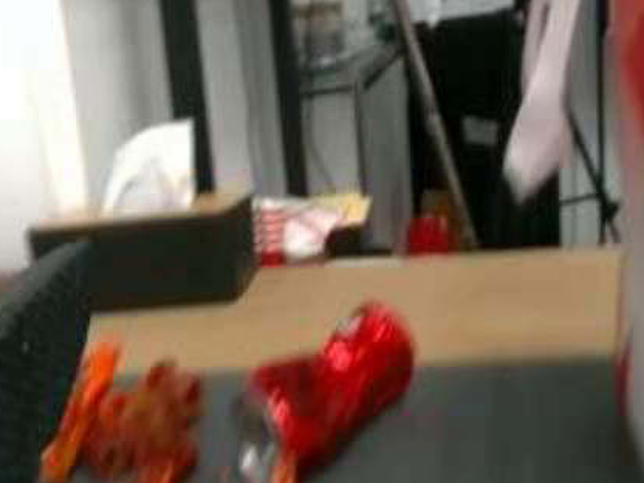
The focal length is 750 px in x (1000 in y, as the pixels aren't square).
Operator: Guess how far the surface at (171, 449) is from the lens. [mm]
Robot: About 517 mm.
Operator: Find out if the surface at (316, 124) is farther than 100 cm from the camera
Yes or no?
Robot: Yes
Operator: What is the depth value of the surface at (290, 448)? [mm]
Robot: Somewhere near 469 mm.
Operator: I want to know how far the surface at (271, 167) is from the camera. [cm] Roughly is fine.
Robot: Approximately 155 cm.
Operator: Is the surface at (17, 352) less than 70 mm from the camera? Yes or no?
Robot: No
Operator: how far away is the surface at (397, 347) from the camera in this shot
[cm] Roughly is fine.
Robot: Somewhere near 55 cm.
